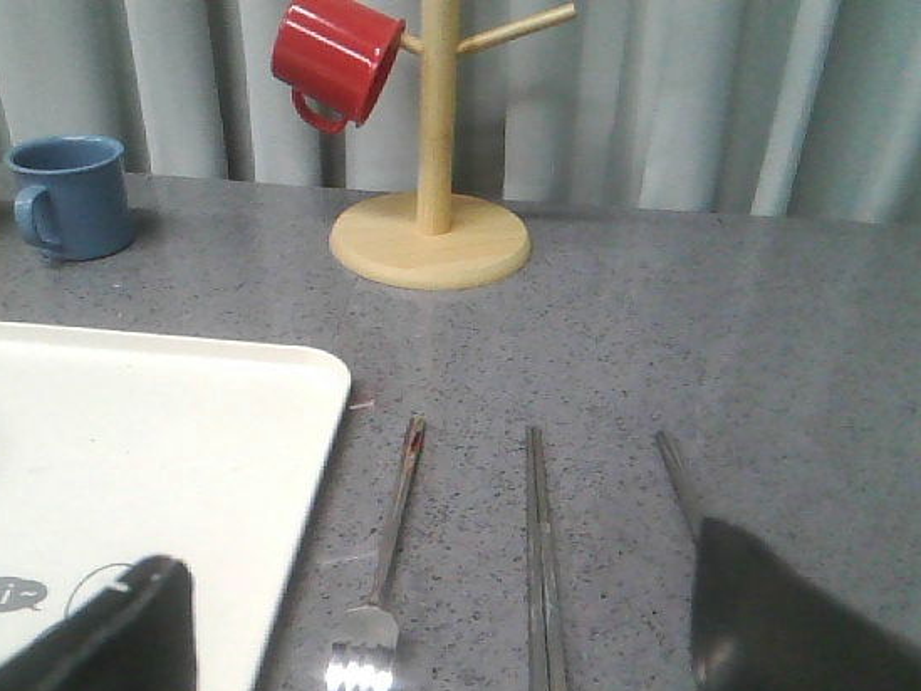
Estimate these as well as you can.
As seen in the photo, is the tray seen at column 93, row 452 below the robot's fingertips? no
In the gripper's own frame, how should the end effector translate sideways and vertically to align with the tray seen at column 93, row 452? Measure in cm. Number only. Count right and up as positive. (-17.1, -10.3)
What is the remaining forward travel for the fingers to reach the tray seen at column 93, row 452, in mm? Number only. 270
